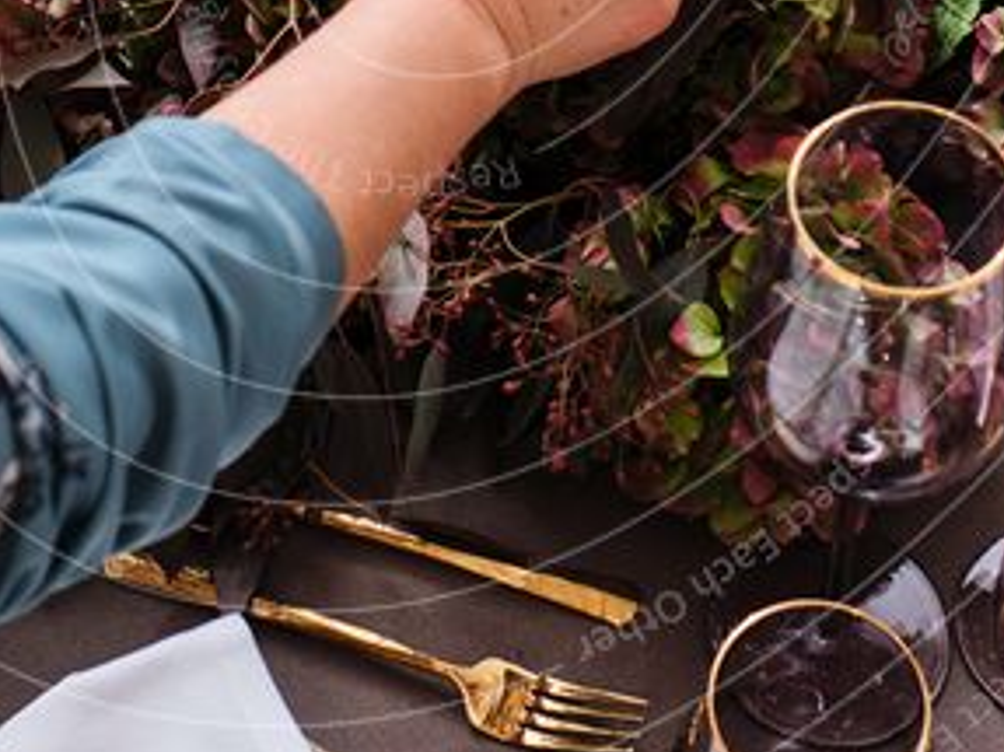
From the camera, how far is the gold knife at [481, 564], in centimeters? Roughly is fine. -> ~128 centimeters
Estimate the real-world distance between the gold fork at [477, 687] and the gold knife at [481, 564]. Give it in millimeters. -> ~48 millimeters
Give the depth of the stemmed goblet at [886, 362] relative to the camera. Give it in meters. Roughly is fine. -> ~1.18 meters
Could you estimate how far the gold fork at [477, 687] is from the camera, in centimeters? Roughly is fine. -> ~125 centimeters
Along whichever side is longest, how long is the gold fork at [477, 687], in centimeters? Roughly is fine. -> ~18 centimeters
